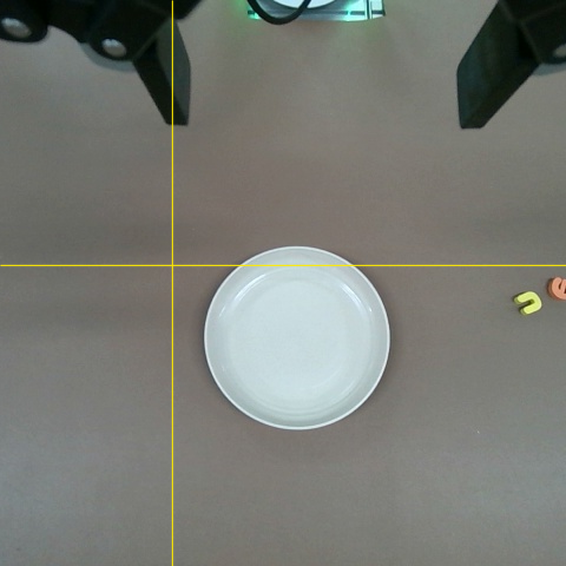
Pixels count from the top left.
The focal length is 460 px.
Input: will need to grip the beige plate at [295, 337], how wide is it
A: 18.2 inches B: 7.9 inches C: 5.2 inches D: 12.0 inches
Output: B
